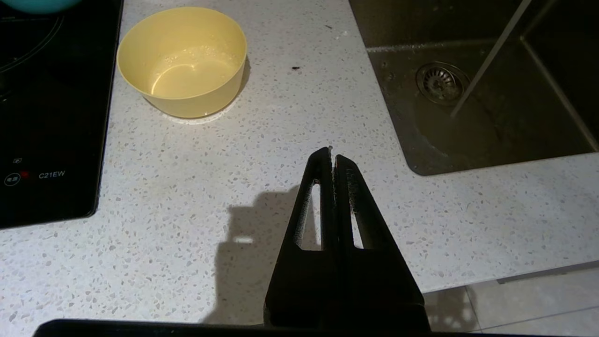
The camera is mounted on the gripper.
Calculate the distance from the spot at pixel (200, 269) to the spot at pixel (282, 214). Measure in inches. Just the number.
3

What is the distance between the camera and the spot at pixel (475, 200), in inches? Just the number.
12

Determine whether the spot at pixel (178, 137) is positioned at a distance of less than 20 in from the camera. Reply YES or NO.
YES

